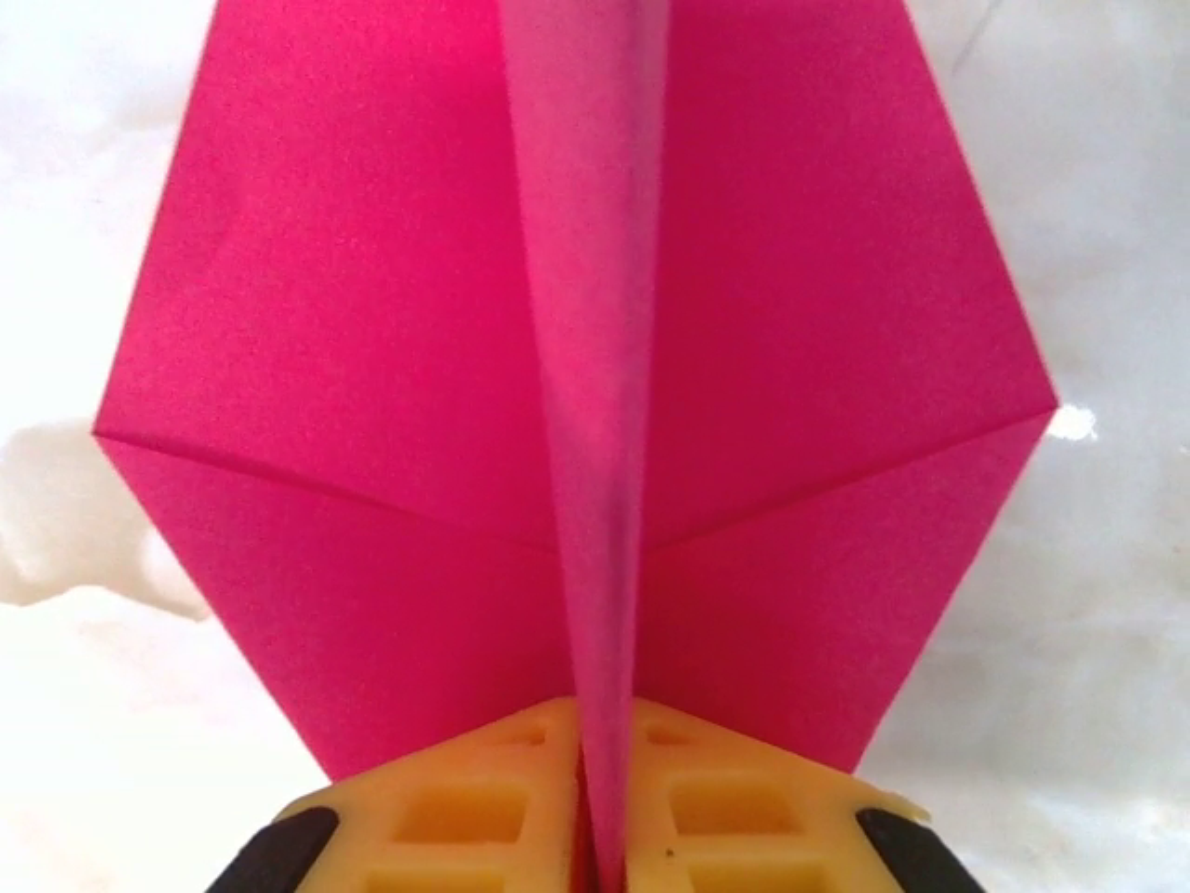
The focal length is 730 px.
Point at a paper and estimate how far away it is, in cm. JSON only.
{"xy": [629, 231], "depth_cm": 8.1}
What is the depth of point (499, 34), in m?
0.08
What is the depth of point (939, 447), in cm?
8.4
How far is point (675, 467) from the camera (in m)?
0.09
